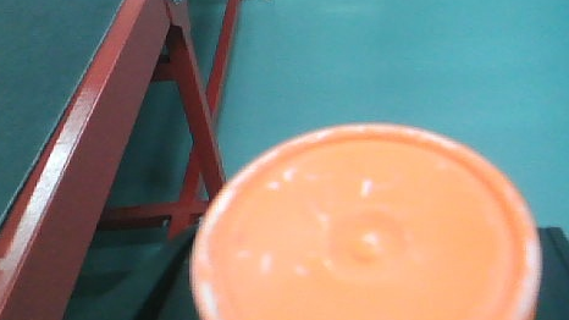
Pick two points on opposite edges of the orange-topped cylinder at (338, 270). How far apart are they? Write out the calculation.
True size ≈ 5.0 cm
Endpoints: (191, 270), (540, 270)
Size in the image = 540 − 191 = 349 px
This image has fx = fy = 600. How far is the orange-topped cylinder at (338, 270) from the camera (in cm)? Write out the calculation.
Depth = focal length × true size / size in the image = 600 × 5.0 / 349 = 8.6 cm
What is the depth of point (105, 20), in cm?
82.8
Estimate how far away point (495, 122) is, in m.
1.755
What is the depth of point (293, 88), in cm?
189.9
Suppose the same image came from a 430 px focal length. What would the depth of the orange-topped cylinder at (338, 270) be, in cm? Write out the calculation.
Depth = focal length × true size / size in the image = 430 × 5.0 / 349 = 6.2 cm
